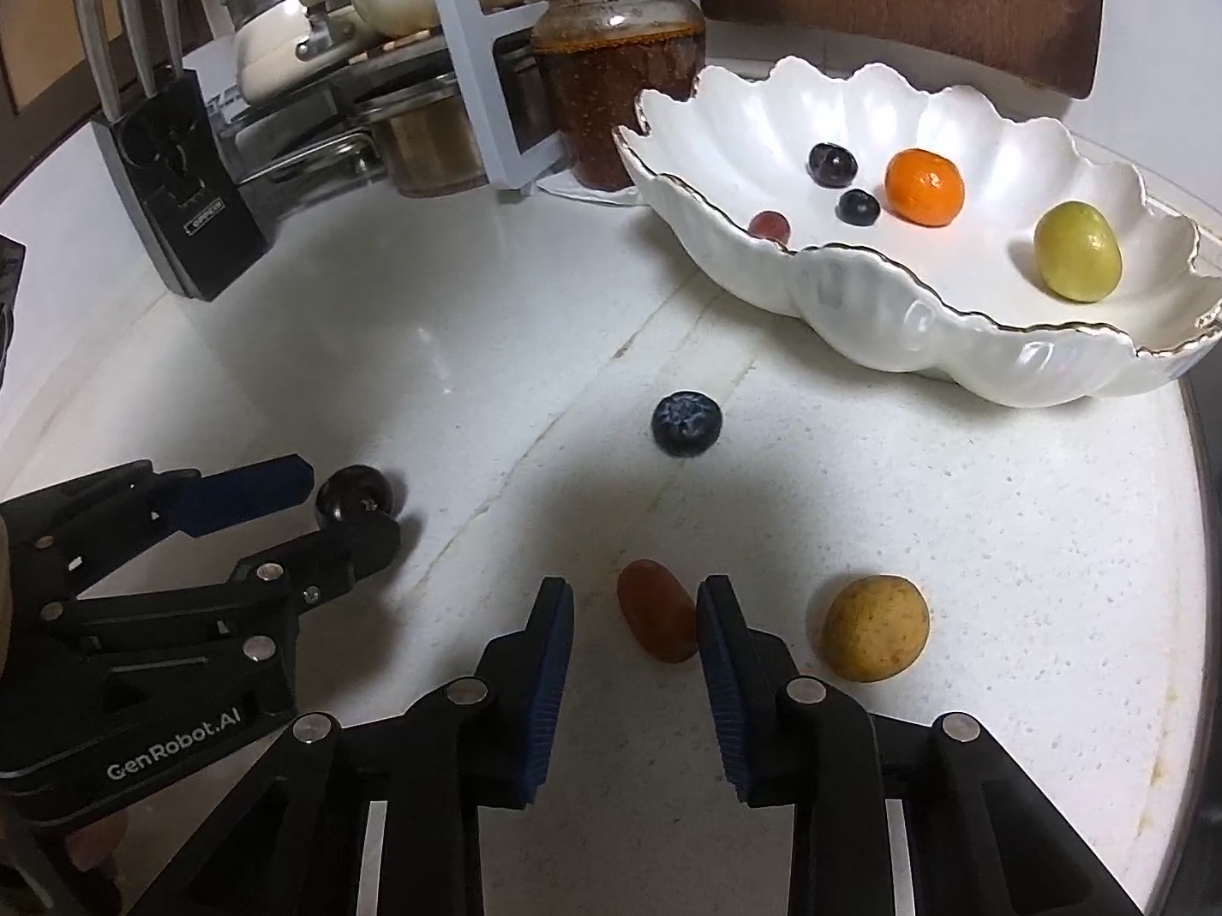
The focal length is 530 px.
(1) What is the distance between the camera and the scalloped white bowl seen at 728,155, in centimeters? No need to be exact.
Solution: About 25 cm
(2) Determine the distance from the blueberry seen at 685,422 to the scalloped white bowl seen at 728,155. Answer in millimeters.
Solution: About 179 mm
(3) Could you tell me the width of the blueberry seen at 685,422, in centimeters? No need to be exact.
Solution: About 2 cm
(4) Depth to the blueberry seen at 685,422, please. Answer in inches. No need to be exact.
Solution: About 6 in
